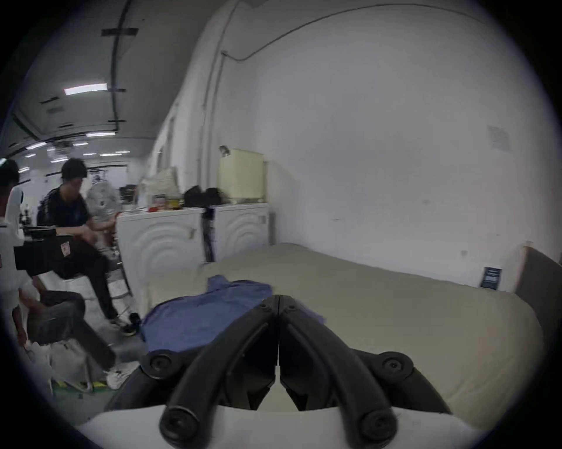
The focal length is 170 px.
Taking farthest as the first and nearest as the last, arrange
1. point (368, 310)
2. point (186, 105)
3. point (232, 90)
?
1. point (232, 90)
2. point (186, 105)
3. point (368, 310)

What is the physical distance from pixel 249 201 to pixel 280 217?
335mm

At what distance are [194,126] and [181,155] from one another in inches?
14.84

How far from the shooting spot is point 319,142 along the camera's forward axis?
4.049 ft

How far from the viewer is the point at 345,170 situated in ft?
3.697

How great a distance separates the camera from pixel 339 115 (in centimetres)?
107.0

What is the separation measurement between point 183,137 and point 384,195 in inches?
84.77

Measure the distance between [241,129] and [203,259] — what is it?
67.85 inches

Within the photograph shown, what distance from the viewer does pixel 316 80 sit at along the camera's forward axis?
1.120 metres

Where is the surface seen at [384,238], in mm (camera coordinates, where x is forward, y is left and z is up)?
(991, -701, -89)

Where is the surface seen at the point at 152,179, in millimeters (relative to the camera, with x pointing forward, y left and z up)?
(947, 931, 332)

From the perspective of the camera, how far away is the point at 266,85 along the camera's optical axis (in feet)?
5.009

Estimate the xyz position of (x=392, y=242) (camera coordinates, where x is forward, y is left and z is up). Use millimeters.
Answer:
(953, -749, -116)

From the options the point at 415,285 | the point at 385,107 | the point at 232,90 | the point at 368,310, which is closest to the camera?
the point at 368,310

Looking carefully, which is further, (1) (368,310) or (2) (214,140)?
(2) (214,140)

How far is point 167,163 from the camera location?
7.320ft

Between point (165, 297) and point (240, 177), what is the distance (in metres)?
1.117

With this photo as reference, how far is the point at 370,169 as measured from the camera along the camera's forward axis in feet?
3.291

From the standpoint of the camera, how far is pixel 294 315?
8.1 cm

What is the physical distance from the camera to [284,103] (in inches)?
55.10

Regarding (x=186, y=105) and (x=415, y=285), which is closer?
(x=415, y=285)

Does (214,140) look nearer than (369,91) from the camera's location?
No

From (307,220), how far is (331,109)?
0.965 metres
